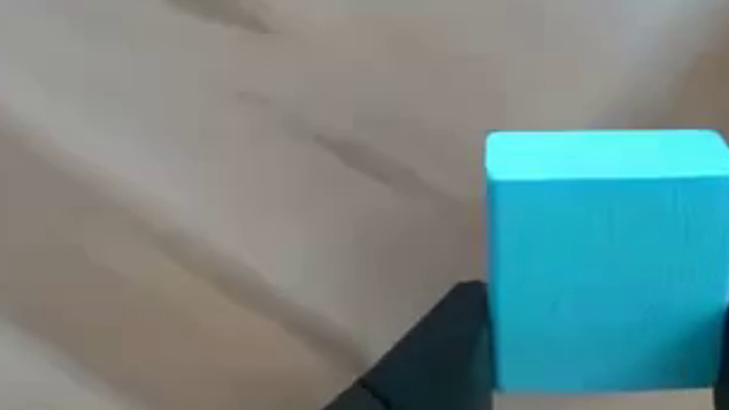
The point at [118, 56] is at a depth of 13.5 centimeters.
From the lens, the point at [315, 193] is about 13.3 centimeters away.
From the camera's viewpoint, the closer of the point at [634, 257] and the point at [181, 157] is the point at [634, 257].
The range from the camera to the point at [440, 145] is 12.4 centimeters.
From the viewpoint of this photo, the point at [176, 58] is 13.2 centimeters away.
The distance between the lens and the point at [490, 46] is 11.5 centimeters.
In the real scene, the point at [176, 58] and the point at [490, 46] are separated by 5.1 centimeters, point to point.
